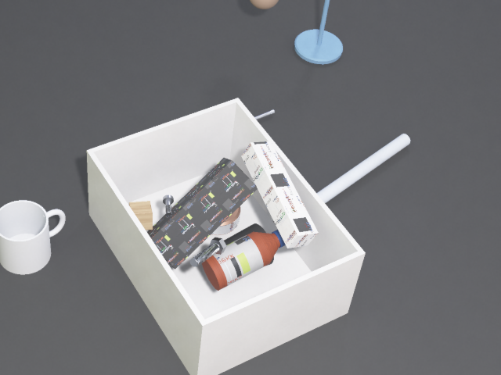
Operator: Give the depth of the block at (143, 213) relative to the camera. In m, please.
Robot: 1.70
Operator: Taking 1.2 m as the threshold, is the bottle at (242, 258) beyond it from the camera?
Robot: Yes
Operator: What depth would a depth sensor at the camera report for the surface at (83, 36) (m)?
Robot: 2.14
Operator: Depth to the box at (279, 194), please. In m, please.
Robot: 1.65
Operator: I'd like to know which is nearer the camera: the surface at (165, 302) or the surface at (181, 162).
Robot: surface at (165, 302)
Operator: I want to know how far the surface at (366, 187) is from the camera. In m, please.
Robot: 1.93
